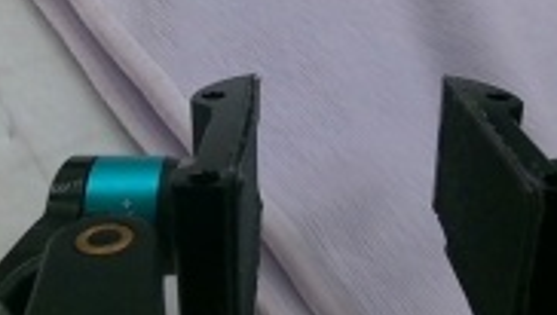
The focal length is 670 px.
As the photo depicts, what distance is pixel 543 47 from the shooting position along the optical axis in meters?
0.211

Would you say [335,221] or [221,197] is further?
[335,221]

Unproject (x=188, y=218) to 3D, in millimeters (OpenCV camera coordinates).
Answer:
(-10, 7, 74)

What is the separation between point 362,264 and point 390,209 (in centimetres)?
1.7

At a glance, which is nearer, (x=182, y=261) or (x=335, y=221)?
(x=182, y=261)

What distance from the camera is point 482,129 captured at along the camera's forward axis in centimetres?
8.7

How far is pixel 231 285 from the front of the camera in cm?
7.7

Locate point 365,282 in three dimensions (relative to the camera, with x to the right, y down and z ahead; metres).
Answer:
(0.018, 0.026, 0.142)

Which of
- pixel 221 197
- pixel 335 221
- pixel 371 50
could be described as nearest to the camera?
pixel 221 197

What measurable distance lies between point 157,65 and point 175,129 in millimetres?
22

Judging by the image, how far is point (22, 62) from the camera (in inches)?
5.81

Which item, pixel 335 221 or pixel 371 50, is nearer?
pixel 335 221

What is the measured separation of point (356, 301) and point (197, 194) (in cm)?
7.5

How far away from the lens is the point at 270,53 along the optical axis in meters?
0.172

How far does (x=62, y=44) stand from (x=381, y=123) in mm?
80

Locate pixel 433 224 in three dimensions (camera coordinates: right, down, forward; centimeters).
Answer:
(3.6, 1.5, 15.7)

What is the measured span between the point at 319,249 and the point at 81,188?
0.239ft

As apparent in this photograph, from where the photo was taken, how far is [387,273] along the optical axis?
0.145 m

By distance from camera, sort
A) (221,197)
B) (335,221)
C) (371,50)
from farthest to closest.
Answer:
1. (371,50)
2. (335,221)
3. (221,197)

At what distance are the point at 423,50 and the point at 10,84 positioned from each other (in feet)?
0.368

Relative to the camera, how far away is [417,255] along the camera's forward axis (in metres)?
0.150

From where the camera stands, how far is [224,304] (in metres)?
0.077

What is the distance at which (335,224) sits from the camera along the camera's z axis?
148mm
